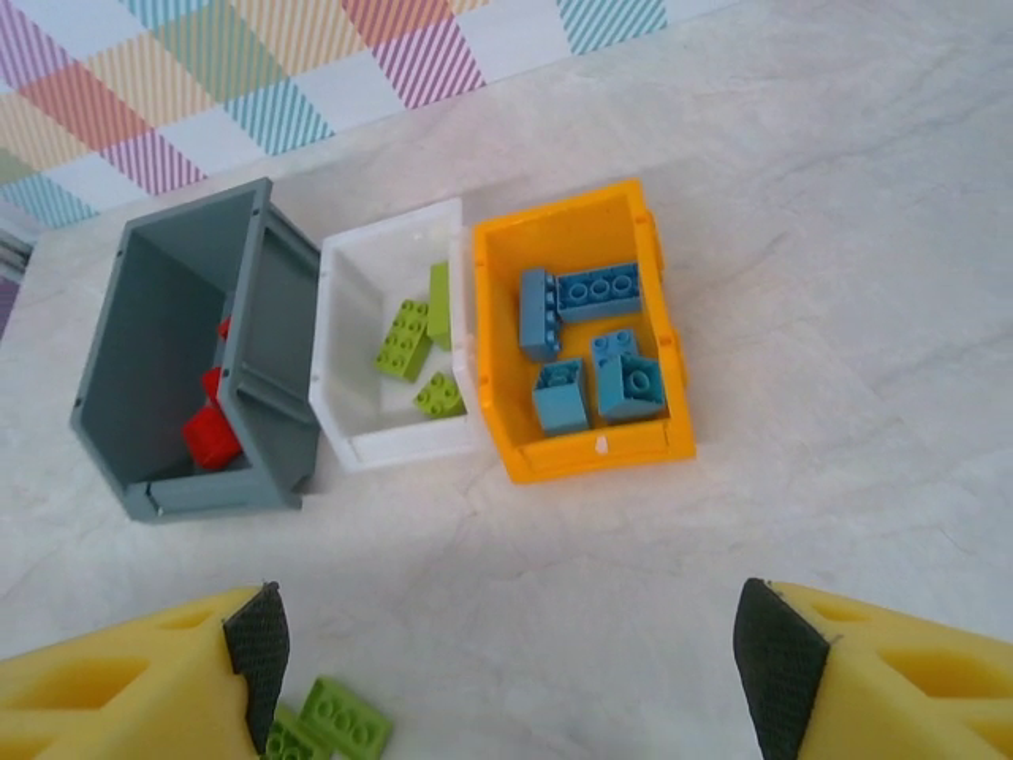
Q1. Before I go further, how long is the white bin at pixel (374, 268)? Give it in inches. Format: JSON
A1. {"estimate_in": 7.2}

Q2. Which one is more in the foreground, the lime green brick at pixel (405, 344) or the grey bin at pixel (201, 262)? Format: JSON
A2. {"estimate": "lime green brick"}

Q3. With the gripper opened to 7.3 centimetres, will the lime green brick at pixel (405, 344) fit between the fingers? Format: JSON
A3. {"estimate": true}

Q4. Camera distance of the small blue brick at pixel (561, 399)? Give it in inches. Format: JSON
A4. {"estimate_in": 16.3}

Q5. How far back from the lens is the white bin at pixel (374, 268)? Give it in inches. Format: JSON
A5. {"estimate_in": 20.2}

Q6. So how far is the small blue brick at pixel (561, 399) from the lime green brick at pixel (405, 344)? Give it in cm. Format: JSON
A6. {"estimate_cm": 14.6}

